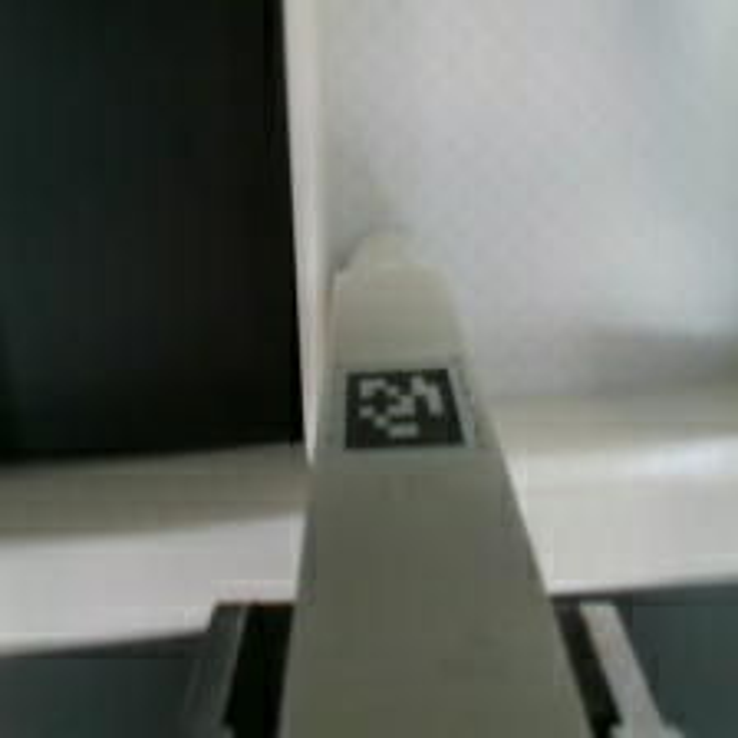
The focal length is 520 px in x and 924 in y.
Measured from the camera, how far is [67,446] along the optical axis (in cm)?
18.5

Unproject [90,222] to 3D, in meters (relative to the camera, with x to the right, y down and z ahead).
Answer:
(-0.092, -0.026, 0.170)

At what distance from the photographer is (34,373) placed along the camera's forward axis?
0.589 ft

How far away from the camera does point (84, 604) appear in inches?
6.54

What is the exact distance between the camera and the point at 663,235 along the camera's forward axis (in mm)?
171

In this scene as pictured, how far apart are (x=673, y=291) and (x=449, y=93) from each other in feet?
0.278

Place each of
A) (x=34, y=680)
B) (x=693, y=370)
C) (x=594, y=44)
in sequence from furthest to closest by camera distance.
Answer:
(x=34, y=680)
(x=693, y=370)
(x=594, y=44)

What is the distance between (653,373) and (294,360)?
12.4cm

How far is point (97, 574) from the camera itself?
16.5cm

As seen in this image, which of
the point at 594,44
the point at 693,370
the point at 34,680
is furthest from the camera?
the point at 34,680

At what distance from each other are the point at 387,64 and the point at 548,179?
0.056 meters

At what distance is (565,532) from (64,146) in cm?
17.3

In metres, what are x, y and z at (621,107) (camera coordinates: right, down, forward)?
(0.077, -0.045, 0.163)

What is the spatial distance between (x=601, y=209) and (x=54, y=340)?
18.4 centimetres

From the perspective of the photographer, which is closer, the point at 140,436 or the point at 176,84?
the point at 176,84

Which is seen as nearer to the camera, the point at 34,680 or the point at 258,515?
the point at 258,515

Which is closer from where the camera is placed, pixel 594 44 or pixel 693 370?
pixel 594 44

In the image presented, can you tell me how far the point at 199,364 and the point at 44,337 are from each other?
0.170 feet

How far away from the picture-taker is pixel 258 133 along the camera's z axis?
0.164 meters

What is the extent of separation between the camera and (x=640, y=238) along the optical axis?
17.1 cm

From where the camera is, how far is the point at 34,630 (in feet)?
0.550

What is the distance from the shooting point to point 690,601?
200 millimetres

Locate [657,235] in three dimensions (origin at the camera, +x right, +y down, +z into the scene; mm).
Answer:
(93, -24, 171)
